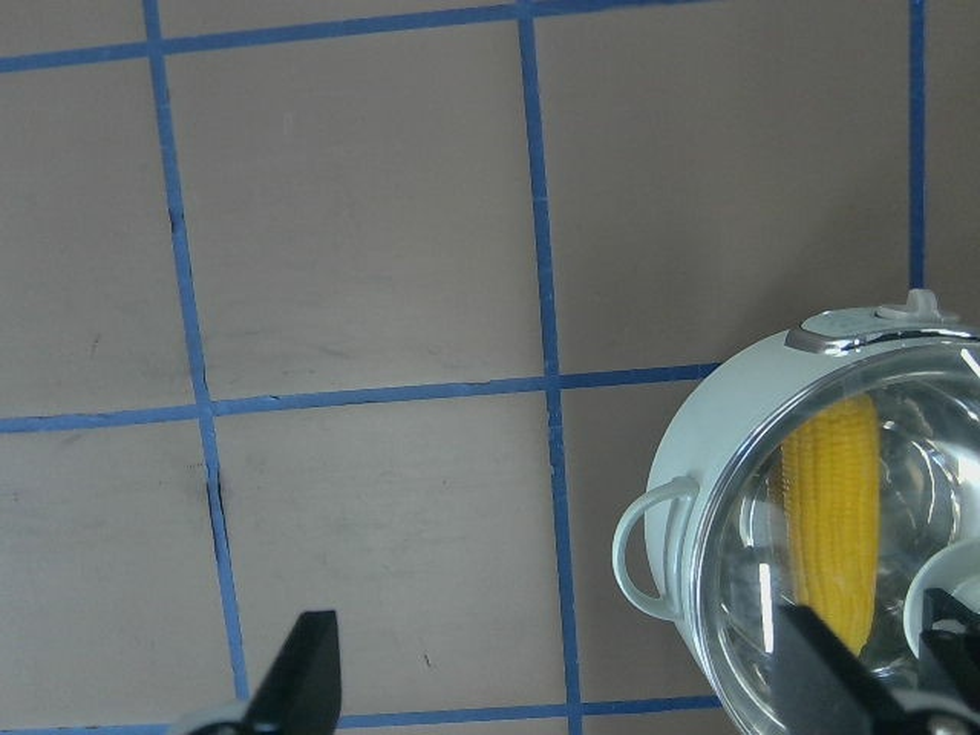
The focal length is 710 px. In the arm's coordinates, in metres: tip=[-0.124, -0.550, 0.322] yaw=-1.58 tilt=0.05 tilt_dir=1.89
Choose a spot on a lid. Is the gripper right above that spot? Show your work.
Lid: at (855, 483)
Where the gripper would land: (535, 397)
Gap right in the picture ≈ 0.172 m
Gap up in the picture ≈ -0.032 m
Picture right, in the arm's axes = (cos(yaw), sin(yaw)) = (cos(-1.58), sin(-1.58)) = (-0.009, -1.000)
Picture up, in the arm's axes = (-sin(yaw), cos(yaw)) = (1.000, -0.009)
Move = gap right · picture right + gap up · picture up = 0.172 · (-0.009, -1.000) + (-0.032) · (1.000, -0.009) = (-0.034, -0.172) m
Target = tip + move = (-0.124, -0.550) + (-0.034, -0.172) = (-0.158, -0.722) m
Distance to move = √((-0.034)² + (-0.172)²) = 0.175 m
Lined up (within 0.02 m)? 0.175 ≥ 0.02, so no
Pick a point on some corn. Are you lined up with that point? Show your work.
Corn: at (832, 452)
Where the gripper would land: (535, 397)
Gap right in the picture ≈ 0.159 m
Gap up in the picture ≈ -0.016 m
Picture right, in the arm's axes = (cos(yaw), sin(yaw)) = (cos(-1.58), sin(-1.58)) = (-0.009, -1.000)
Picture up, in the arm's axes = (-sin(yaw), cos(yaw)) = (1.000, -0.009)
Move = gap right · picture right + gap up · picture up = 0.159 · (-0.009, -1.000) + (-0.016) · (1.000, -0.009) = (-0.017, -0.159) m
Target = tip + move = (-0.124, -0.550) + (-0.017, -0.159) = (-0.141, -0.709) m
Distance to move = √((-0.017)² + (-0.159)²) = 0.160 m
Lined up (within 0.02 m)? 0.160 ≥ 0.02, so no
